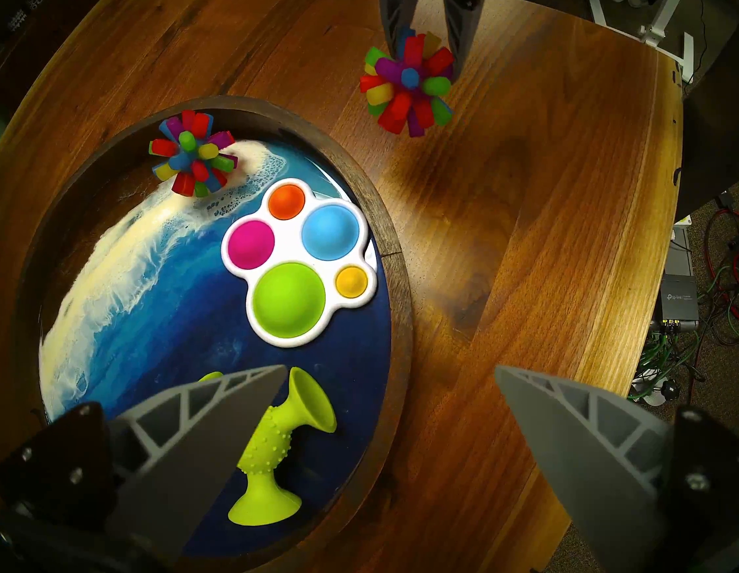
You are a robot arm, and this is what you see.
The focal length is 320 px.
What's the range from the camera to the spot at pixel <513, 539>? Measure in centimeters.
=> 20.8 centimeters
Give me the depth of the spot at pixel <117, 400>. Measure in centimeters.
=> 26.8 centimeters
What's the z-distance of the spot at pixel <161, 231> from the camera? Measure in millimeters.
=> 297 millimeters
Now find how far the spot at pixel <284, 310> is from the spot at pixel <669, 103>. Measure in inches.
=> 17.3 inches
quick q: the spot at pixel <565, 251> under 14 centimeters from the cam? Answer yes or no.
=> no
